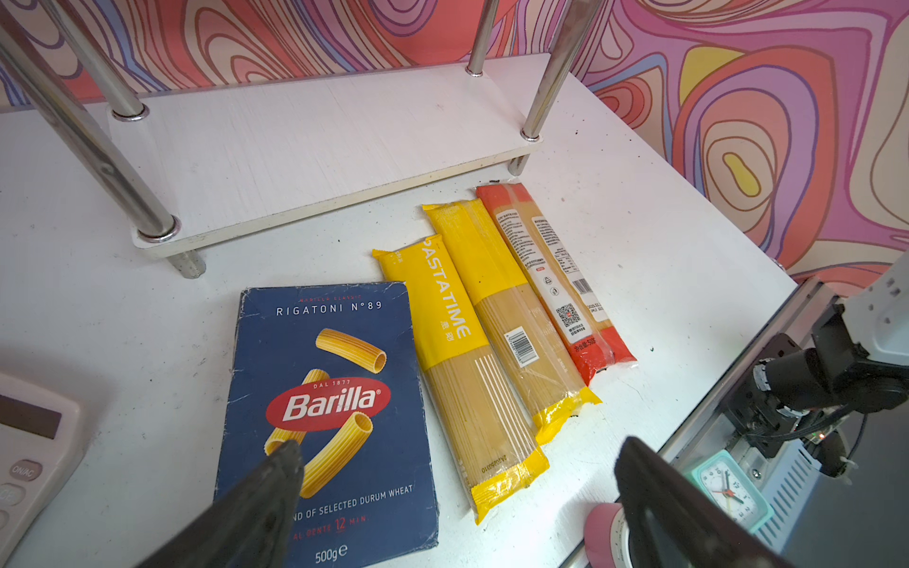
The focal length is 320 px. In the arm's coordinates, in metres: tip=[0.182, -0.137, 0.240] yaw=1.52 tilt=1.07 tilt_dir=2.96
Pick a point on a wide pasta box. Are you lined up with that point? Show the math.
Wide pasta box: pixel (326, 368)
Spot straight below the gripper: (402, 488)
Error right in the picture ≈ -0.068 m
Error up in the picture ≈ 0.078 m
Picture right, in the arm's axes = (cos(yaw), sin(yaw)) = (cos(1.52), sin(1.52)) = (0.051, 0.999)
Picture up, in the arm's axes = (-sin(yaw), cos(yaw)) = (-0.999, 0.051)
Move = error right · picture right + error up · picture up = -0.068 · (0.051, 0.999) + 0.078 · (-0.999, 0.051) = (-0.081, -0.064) m
Goal = tip + move = (0.182, -0.137) + (-0.081, -0.064) = (0.101, -0.201) m
Distance to move = √((-0.081)² + (-0.064)²) = 0.103 m
Lined up (within 0.02 m)? 0.103 ≥ 0.02, so no
